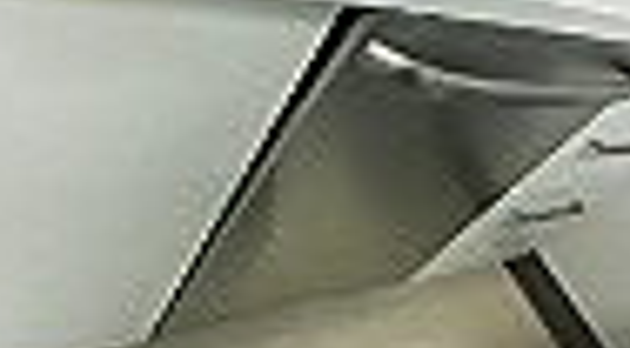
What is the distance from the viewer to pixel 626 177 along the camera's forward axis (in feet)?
4.793

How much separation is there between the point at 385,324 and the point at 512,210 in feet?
1.320

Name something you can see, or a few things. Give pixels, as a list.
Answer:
- dishwasher (418, 163)

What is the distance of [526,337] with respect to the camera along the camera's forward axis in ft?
5.345

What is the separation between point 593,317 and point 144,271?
120.7 cm

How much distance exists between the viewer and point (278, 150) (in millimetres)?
711

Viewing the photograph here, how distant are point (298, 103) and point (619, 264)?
3.855 ft

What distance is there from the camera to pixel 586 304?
1576mm

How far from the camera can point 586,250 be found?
156.1 centimetres

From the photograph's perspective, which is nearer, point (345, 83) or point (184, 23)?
point (184, 23)

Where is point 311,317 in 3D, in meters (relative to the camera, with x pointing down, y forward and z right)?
(0.320, 1.359, -0.008)

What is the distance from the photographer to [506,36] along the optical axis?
2.243 ft

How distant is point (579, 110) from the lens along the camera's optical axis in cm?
98.8

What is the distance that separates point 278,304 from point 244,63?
2.247 ft

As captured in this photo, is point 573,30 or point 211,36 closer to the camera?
point 211,36

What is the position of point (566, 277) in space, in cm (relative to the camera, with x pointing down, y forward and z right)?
(27.3, 161.4, 66.0)

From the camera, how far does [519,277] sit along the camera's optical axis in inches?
68.10
